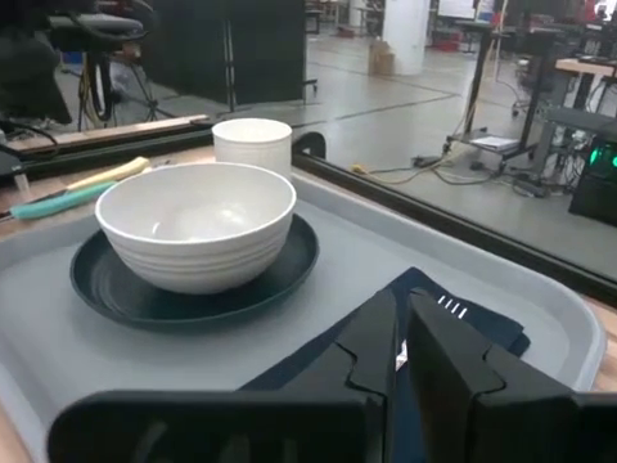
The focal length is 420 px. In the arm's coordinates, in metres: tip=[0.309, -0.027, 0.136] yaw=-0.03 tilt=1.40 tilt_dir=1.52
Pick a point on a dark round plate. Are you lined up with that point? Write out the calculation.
Dark round plate: pixel (136, 304)
Going straight down, the gripper lands: below the image
Gap right in the image ≈ -0.167 m
Gap up in the image ≈ 0.164 m
Image right, in the arm's axes = (cos(yaw), sin(yaw)) = (cos(-0.03), sin(-0.03)) = (1.000, -0.030)
Image up, in the arm's axes = (-sin(yaw), cos(yaw)) = (0.030, 1.000)
Move = gap right * image right + gap up * image up = -0.167 * (1.000, -0.030) + 0.164 * (0.030, 1.000) = (-0.162, 0.169) m
New position = tip + move = (0.309, -0.027) + (-0.162, 0.169) = (0.147, 0.142) m
Distance to move = sqrt((-0.162)^2 + 0.169^2) = 0.234 m
Lined up (within 0.02 m)? 0.234 >= 0.02, so no
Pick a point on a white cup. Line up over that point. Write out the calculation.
White cup: pixel (251, 140)
Going straight down, the gripper lands: below the image
Gap right in the image ≈ -0.117 m
Gap up in the image ≈ 0.343 m
Image right, in the arm's axes = (cos(yaw), sin(yaw)) = (cos(-0.03), sin(-0.03)) = (1.000, -0.030)
Image up, in the arm's axes = (-sin(yaw), cos(yaw)) = (0.030, 1.000)
Move = gap right * image right + gap up * image up = -0.117 * (1.000, -0.030) + 0.343 * (0.030, 1.000) = (-0.107, 0.347) m
New position = tip + move = (0.309, -0.027) + (-0.107, 0.347) = (0.202, 0.320) m
Distance to move = sqrt((-0.107)^2 + 0.347^2) = 0.363 m
Lined up already (within 0.02 m)? 0.363 >= 0.02, so no
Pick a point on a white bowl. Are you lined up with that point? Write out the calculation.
White bowl: pixel (194, 217)
Going straight down, the gripper lands: below the image
Gap right in the image ≈ -0.151 m
Gap up in the image ≈ 0.255 m
Image right, in the arm's axes = (cos(yaw), sin(yaw)) = (cos(-0.03), sin(-0.03)) = (1.000, -0.030)
Image up, in the arm's axes = (-sin(yaw), cos(yaw)) = (0.030, 1.000)
Move = gap right * image right + gap up * image up = -0.151 * (1.000, -0.030) + 0.255 * (0.030, 1.000) = (-0.143, 0.260) m
New position = tip + move = (0.309, -0.027) + (-0.143, 0.260) = (0.166, 0.233) m
Distance to move = sqrt((-0.143)^2 + 0.260^2) = 0.297 m
Lined up (within 0.02 m)? 0.297 >= 0.02, so no
